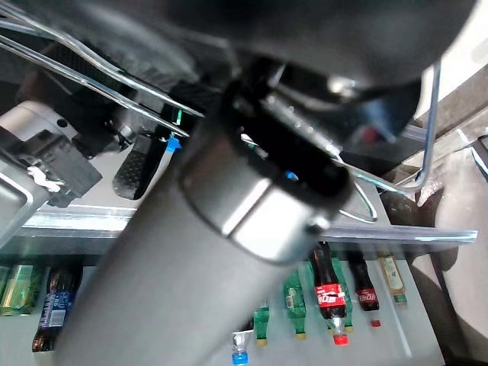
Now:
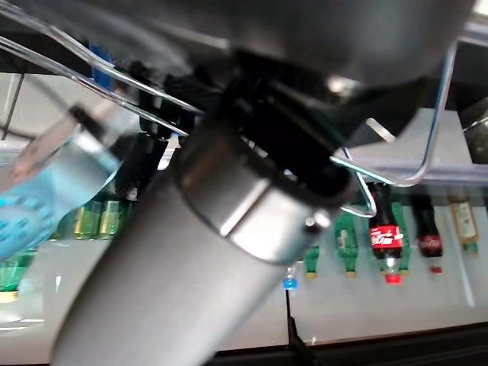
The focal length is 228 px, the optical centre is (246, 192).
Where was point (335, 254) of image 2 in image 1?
[284, 315]
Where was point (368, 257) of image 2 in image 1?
[316, 315]
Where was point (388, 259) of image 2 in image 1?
[334, 319]
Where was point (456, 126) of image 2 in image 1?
[373, 190]
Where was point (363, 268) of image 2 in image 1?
[312, 328]
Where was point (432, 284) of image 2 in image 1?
[374, 338]
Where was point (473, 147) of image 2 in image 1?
[389, 209]
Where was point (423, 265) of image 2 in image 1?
[364, 319]
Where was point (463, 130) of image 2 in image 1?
[379, 193]
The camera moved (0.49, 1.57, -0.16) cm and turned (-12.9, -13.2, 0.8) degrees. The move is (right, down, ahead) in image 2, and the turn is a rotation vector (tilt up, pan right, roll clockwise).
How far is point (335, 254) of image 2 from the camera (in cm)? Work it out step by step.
Match in image 1: (284, 315)
Lens distortion: small
With the camera's turn undone = (284, 315) rotated by (12.9, 13.2, -0.8) degrees = (336, 260)
Shift in y = 260 - 254 = 6 px, too small to triangulate
Estimated depth ≈ 68.3 cm
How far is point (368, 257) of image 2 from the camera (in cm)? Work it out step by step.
Match in image 1: (316, 315)
Lens distortion: small
With the camera's turn undone = (316, 315) rotated by (12.9, 13.2, -0.8) degrees = (371, 262)
Shift in y = 262 - 257 = 5 px, too small to triangulate
Estimated depth ≈ 69.1 cm
